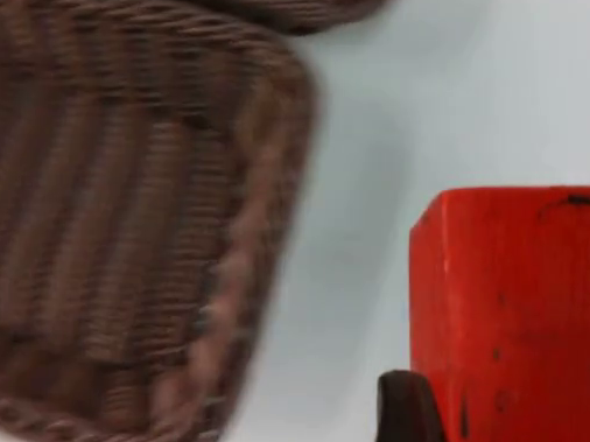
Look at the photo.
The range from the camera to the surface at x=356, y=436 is three hundred eighteen millimetres.
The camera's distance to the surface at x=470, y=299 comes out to ninety-one millimetres.
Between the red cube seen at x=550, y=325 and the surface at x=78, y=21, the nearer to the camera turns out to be the red cube seen at x=550, y=325.
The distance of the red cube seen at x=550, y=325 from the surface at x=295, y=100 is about two hundred twenty millimetres.
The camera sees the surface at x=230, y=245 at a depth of three hundred twenty-eight millimetres.
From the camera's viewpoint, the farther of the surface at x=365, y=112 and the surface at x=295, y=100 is the surface at x=365, y=112.
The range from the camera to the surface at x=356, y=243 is three hundred forty-eight millimetres.
